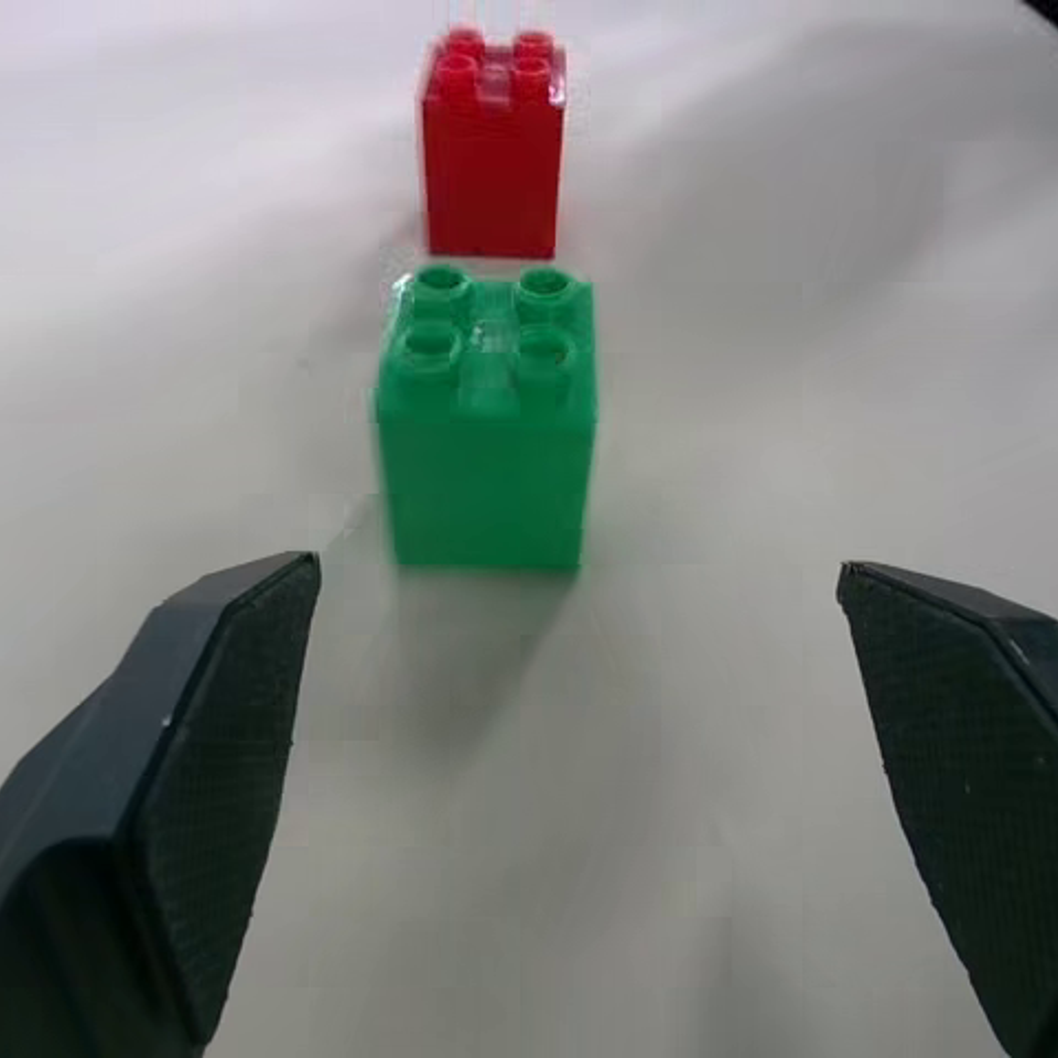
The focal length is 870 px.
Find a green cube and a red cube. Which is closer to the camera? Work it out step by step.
Green cube: at (488, 380), depth: about 13.5 cm
Red cube: at (492, 98), depth: about 19.8 cm
Depths: 13.5 < 19.8
Closer to the camera: green cube
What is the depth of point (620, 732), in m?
0.133
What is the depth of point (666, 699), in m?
0.137
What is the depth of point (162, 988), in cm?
6.4
